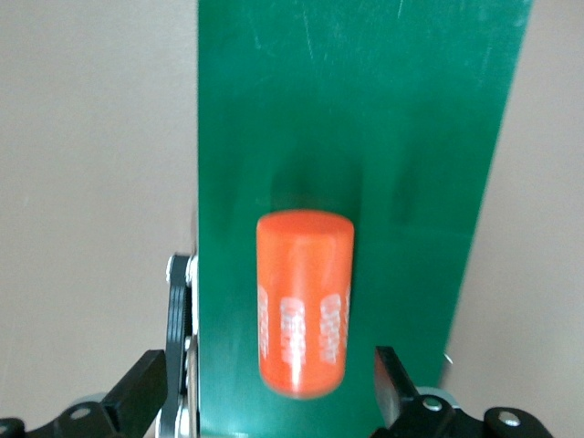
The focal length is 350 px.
Jaw opening for the orange cylinder located at [304, 300] in inches? Format: JSON
Answer:
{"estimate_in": 1.8}
Can you tell how far the orange cylinder located at [304, 300] is from the camera in inches? Format: JSON
Answer:
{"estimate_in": 6.2}
Measure longest side of the orange cylinder located at [304, 300]. (in inches) Format: JSON
Answer:
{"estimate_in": 3.7}
